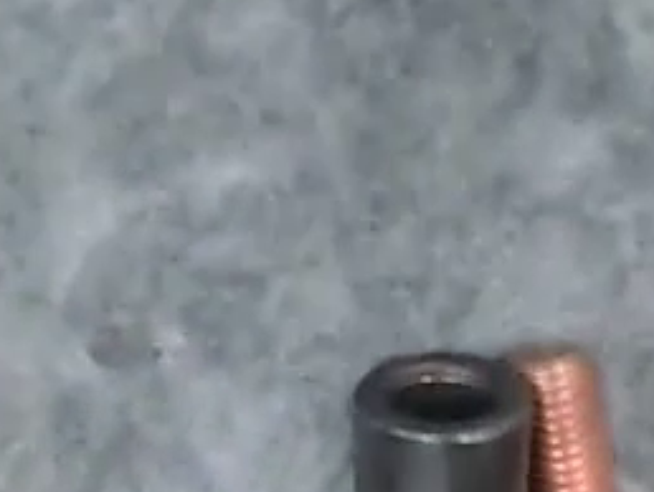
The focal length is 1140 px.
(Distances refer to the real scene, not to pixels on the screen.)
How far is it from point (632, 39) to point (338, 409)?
48 millimetres

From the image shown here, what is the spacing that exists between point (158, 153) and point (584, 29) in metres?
0.04

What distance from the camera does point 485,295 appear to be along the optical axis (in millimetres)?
121

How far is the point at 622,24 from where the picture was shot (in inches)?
4.54

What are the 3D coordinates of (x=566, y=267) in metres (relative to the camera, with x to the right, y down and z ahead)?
(0.025, 0.002, 0.121)

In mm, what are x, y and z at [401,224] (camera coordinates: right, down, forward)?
(8, -2, 119)

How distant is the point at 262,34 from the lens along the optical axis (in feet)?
0.37

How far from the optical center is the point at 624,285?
0.12 metres

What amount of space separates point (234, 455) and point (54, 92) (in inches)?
1.68

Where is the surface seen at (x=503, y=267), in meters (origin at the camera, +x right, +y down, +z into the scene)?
(0.019, 0.002, 0.120)

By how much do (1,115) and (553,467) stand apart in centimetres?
6.8

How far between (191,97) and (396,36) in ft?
0.07

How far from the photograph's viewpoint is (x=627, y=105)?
11.7 centimetres

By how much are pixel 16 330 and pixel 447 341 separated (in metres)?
0.05

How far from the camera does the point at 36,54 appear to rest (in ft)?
0.37

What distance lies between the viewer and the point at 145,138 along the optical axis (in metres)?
0.12

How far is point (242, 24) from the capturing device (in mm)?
114

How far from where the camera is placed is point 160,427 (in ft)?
0.40
